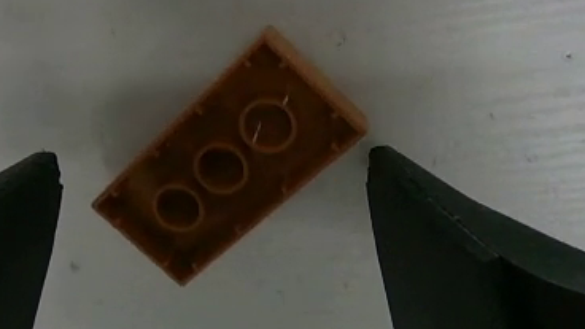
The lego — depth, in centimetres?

14.4

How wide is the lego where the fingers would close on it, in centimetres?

3.1

